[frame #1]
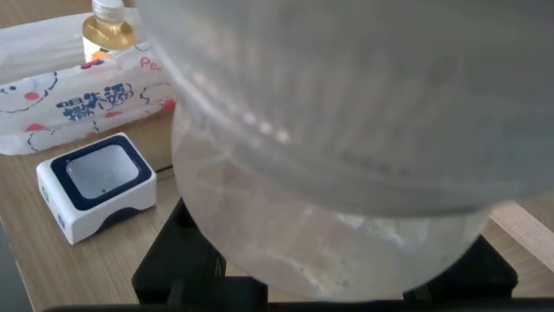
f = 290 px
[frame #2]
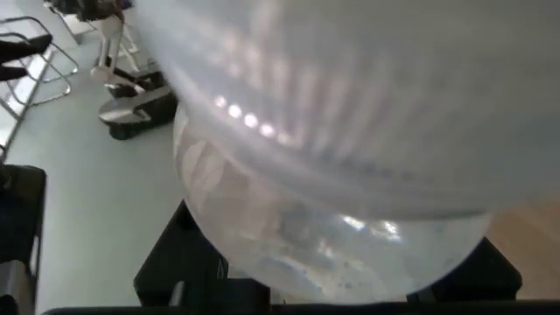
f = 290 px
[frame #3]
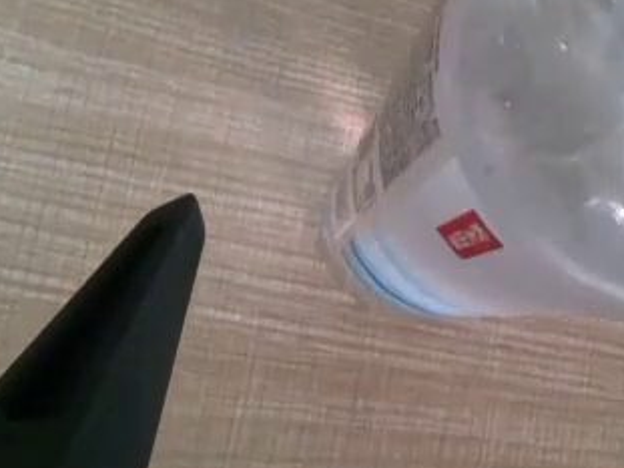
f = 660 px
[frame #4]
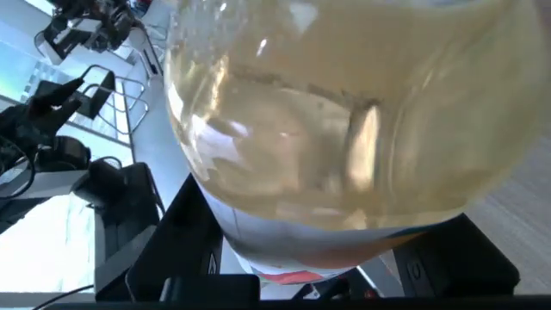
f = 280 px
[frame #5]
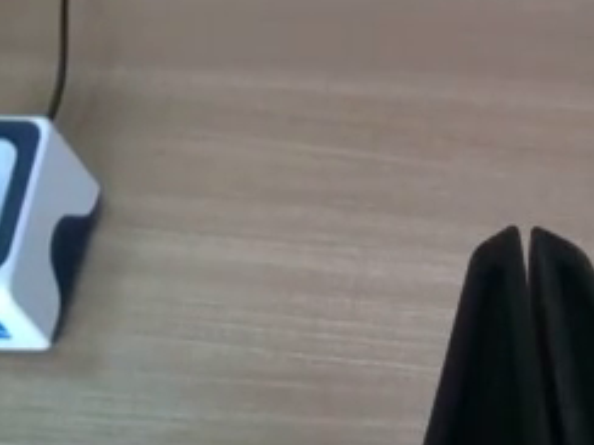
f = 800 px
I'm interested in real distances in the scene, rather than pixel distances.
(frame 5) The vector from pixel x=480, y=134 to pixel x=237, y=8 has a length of 199 mm.
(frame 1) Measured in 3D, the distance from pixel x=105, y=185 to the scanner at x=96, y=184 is 9 mm.
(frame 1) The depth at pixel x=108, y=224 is 350 mm.
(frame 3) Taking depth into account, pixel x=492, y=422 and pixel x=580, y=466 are 37 mm apart.
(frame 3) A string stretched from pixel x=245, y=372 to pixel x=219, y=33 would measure 112 mm.
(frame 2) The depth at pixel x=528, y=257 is 375 mm.
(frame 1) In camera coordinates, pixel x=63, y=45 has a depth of 441 mm.
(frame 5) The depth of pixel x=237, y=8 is 582 mm.
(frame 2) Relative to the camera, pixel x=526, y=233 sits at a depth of 400 mm.
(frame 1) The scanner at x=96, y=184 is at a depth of 334 mm.
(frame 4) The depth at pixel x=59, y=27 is 1736 mm.
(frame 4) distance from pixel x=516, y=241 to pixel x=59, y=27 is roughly 2320 mm
